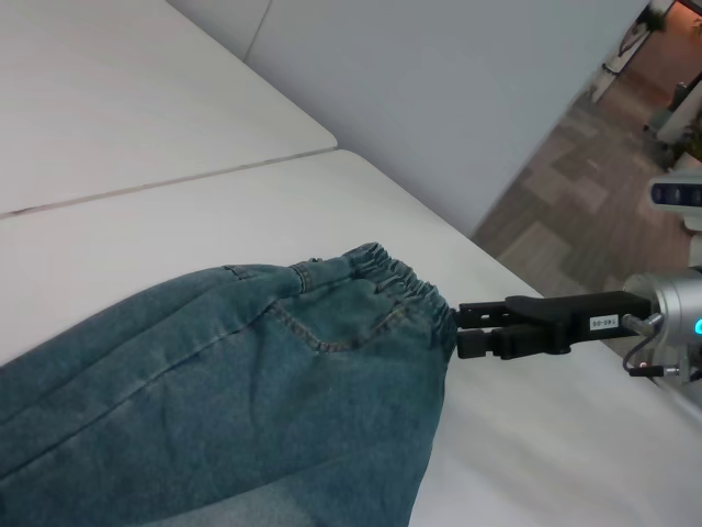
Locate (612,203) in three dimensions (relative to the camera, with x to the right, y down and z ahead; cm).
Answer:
(157.7, -37.2, 395.0)

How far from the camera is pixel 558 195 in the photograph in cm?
354.1

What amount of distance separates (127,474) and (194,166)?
1.112ft

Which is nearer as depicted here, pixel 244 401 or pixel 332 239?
pixel 244 401

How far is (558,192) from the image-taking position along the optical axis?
11.799 feet

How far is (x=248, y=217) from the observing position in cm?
58.0

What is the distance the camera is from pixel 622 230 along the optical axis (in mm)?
3625

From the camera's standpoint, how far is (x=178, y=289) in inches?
17.63

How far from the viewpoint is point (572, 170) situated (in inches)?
161.38

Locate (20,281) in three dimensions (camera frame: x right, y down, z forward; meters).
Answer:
(-0.189, 0.009, 0.396)

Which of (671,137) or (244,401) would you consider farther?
(671,137)

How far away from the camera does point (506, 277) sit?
29.83 inches

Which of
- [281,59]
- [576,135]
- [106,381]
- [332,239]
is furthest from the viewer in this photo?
[576,135]

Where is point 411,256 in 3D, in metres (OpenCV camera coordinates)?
(0.070, -0.011, 0.682)

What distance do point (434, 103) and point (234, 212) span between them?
32.5 cm

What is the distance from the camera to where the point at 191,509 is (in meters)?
0.329

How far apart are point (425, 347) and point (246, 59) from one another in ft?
1.778

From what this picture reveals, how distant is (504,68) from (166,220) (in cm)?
42.6

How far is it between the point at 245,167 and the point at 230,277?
0.672 ft

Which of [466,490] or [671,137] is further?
[671,137]

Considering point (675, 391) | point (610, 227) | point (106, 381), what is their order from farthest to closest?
point (610, 227) → point (675, 391) → point (106, 381)

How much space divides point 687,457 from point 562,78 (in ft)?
1.308

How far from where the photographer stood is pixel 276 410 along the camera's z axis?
16.05 inches
